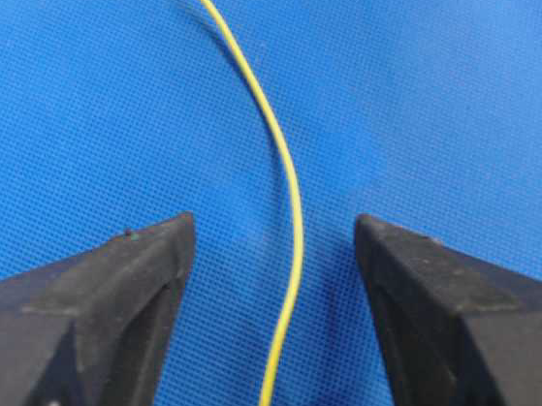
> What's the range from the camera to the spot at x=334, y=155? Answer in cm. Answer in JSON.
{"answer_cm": 16.7}
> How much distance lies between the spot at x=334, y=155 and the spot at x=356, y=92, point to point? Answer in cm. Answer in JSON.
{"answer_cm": 2.1}
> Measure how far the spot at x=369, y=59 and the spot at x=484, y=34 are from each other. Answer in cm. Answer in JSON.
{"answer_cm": 3.7}
